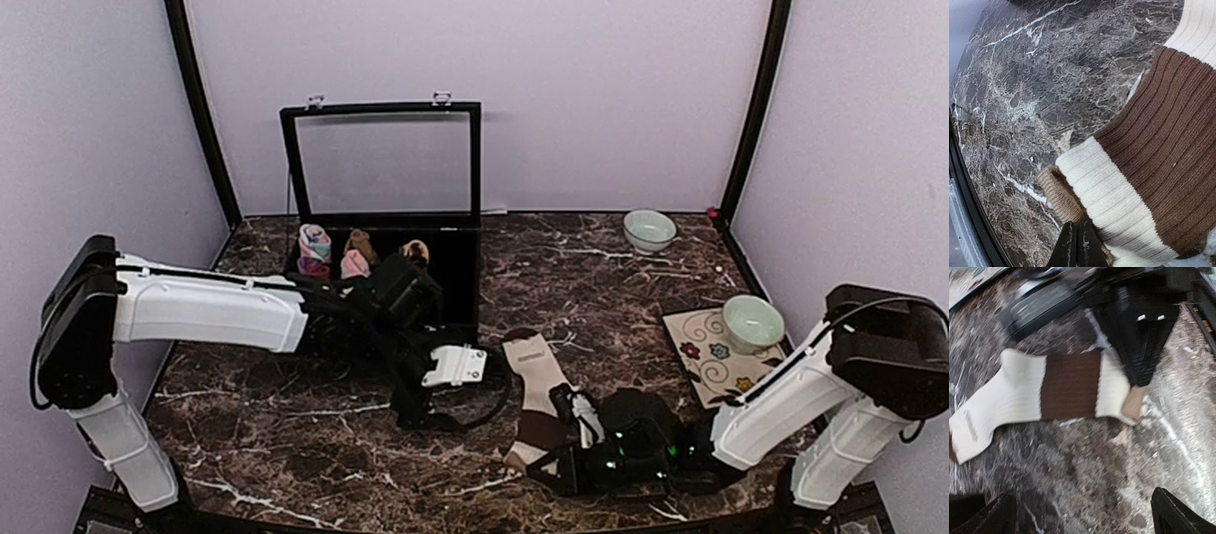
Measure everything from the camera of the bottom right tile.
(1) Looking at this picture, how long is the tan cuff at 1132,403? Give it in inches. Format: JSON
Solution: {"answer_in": 1.1}
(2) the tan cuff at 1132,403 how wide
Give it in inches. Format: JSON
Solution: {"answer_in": 0.6}
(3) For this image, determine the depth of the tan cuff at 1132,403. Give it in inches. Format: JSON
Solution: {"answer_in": 6.5}
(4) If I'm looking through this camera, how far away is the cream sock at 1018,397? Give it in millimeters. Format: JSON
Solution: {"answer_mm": 211}
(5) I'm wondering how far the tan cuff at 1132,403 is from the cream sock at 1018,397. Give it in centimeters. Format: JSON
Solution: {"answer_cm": 12.6}
